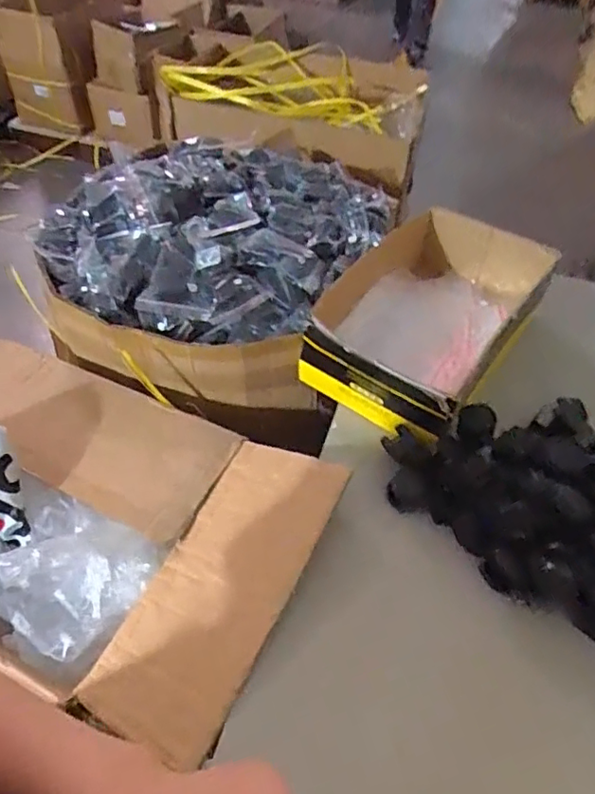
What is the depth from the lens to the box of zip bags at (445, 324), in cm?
78.8
